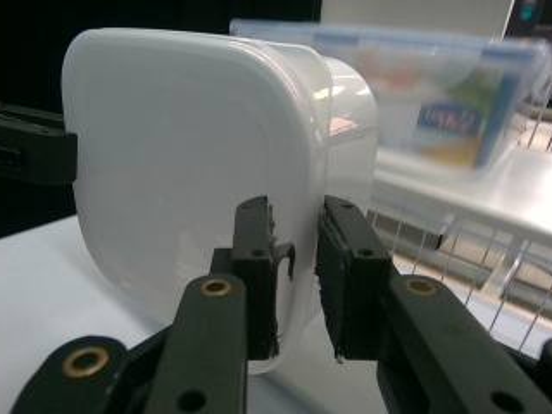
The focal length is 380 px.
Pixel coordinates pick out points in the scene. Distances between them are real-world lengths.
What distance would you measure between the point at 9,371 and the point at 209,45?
0.337 meters

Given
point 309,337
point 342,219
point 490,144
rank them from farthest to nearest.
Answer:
point 309,337, point 490,144, point 342,219

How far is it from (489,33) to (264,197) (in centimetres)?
160.8

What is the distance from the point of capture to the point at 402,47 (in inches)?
7.62

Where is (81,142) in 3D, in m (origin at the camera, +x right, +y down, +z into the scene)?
(-0.086, -0.029, 0.162)

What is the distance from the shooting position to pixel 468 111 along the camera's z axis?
0.188 m

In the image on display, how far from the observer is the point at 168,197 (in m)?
0.147

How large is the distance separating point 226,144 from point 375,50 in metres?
0.129

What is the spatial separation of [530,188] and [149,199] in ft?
0.632

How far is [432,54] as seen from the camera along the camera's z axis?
7.29 inches

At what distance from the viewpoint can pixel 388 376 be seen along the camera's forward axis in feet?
0.237

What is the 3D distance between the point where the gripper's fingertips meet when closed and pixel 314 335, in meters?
0.261

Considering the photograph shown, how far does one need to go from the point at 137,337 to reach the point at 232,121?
0.304 meters

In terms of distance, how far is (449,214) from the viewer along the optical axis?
0.179 m

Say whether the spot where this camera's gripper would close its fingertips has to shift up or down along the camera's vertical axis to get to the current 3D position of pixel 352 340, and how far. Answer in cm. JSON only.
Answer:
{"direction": "down", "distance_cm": 1.9}

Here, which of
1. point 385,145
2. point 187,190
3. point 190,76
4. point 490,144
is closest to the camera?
point 190,76

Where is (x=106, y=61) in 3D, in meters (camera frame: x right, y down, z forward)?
(-0.064, -0.055, 0.139)

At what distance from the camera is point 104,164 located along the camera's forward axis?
0.159 m

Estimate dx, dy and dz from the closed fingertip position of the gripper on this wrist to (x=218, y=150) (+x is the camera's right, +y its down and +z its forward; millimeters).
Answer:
(-23, -26, 6)

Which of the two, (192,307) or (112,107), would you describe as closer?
(192,307)

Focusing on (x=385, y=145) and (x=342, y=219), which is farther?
(x=385, y=145)

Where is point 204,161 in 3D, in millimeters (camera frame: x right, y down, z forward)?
(-24, -15, 125)

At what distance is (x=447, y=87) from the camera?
18.8 cm

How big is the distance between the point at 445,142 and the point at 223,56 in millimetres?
141

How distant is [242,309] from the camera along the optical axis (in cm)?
6.3

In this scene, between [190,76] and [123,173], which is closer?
[190,76]

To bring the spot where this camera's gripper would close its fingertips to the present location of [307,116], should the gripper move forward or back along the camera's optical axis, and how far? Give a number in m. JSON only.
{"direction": "back", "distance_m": 0.018}
